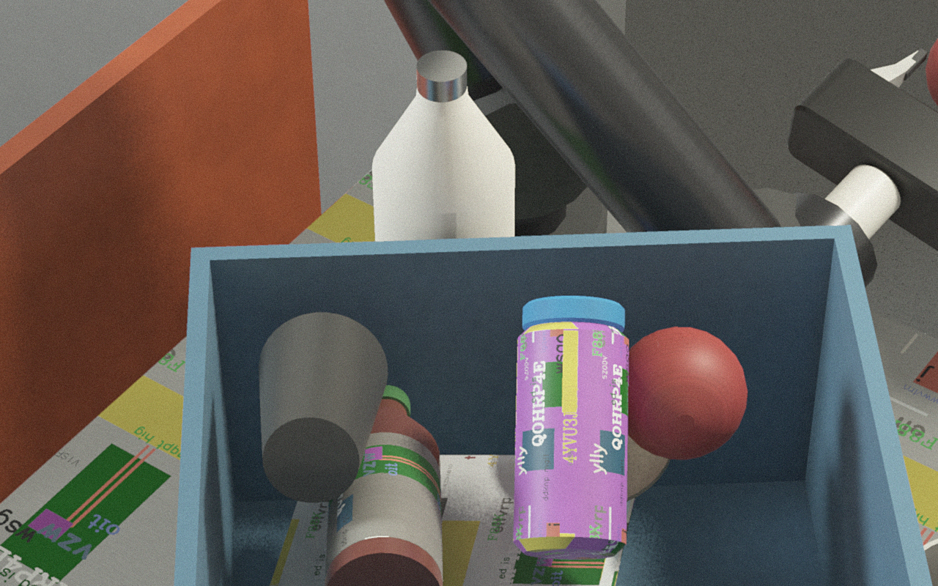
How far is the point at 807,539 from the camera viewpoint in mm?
1666

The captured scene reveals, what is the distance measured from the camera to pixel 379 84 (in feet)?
9.204

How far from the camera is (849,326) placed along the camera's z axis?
151.2 centimetres

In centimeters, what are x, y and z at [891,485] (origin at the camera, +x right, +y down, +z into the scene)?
(23.1, 10.5, 140.8)

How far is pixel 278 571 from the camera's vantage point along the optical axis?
1560 millimetres

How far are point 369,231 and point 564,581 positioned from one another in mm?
470

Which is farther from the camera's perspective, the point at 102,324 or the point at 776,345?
the point at 102,324

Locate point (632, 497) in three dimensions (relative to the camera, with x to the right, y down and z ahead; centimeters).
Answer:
(9.7, 12.0, 151.7)

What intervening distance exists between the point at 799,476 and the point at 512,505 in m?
0.249

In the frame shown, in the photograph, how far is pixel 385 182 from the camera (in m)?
1.567

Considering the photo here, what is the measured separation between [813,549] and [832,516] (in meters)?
0.066

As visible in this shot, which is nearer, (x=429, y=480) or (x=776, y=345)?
(x=429, y=480)

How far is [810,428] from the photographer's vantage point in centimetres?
166.9

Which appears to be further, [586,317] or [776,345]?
[776,345]

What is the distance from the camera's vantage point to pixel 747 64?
348.1 cm

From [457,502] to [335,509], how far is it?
0.105m

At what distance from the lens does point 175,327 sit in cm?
204.6

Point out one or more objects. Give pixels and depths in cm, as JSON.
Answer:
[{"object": "bottle", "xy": [389, 507], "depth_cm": 145.1}, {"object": "jar", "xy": [571, 429], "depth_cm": 143.6}]
